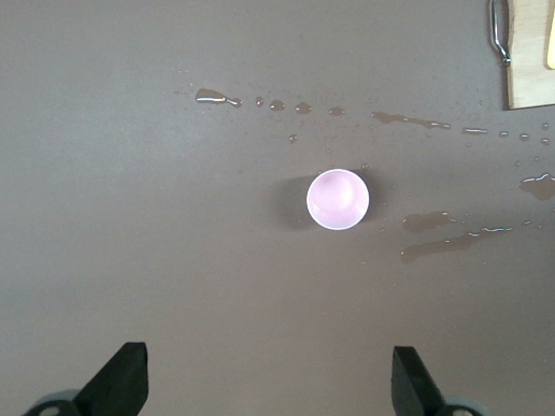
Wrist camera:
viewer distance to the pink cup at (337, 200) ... 58.5 centimeters.
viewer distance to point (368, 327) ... 62.5 centimeters.
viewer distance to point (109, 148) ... 60.7 centimeters.
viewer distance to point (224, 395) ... 65.6 centimeters.
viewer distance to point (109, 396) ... 12.3 centimeters.
